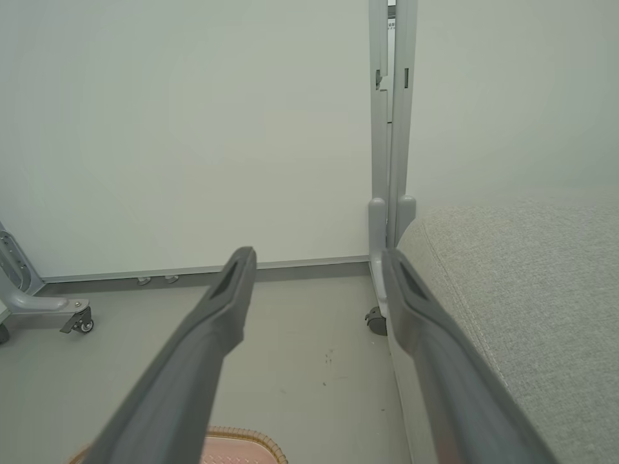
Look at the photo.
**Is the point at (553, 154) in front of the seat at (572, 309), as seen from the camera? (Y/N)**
N

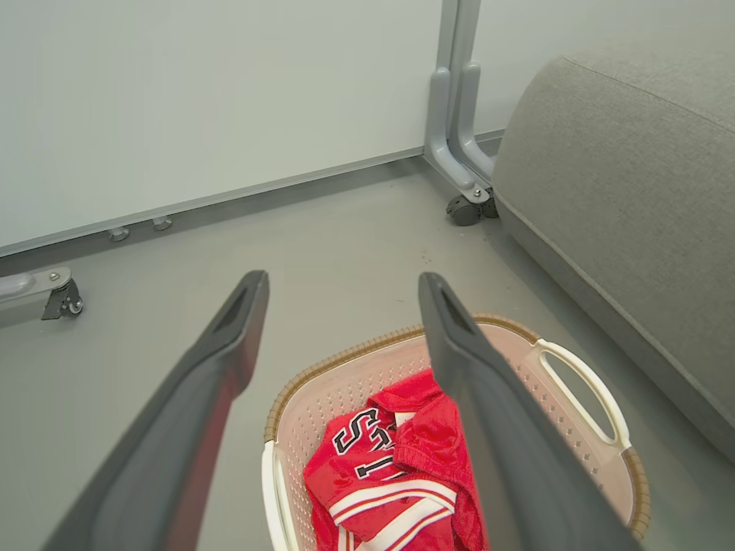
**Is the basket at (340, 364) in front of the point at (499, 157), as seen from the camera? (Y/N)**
Y

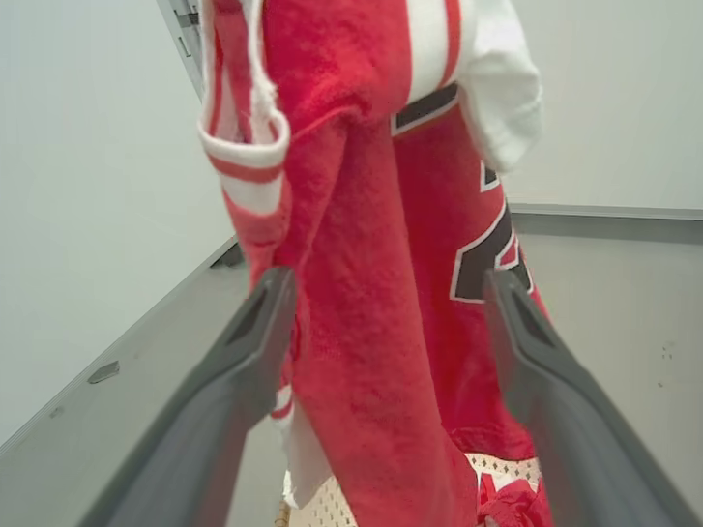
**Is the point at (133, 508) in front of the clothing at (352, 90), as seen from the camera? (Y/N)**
Y

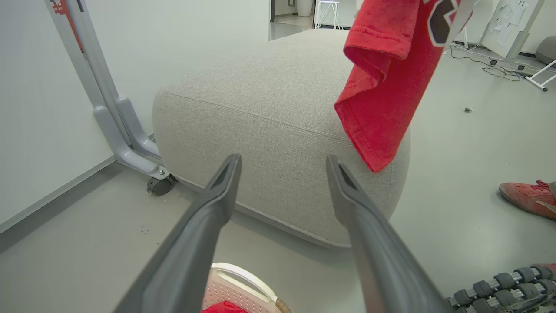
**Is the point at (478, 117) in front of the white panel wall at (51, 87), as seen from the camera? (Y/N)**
N

